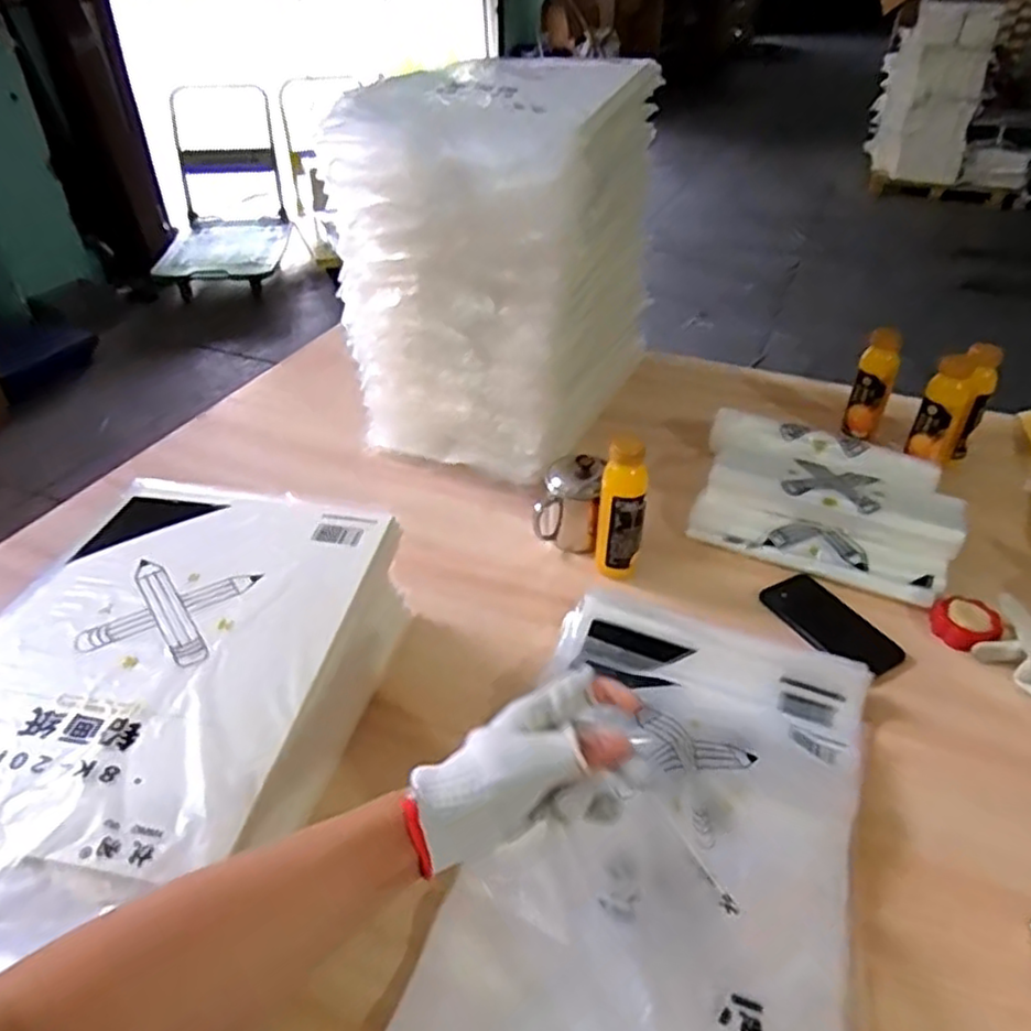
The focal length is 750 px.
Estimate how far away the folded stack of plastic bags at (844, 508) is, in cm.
96.6
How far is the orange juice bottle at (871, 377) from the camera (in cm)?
108.3
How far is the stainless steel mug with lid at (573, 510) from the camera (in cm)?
94.6
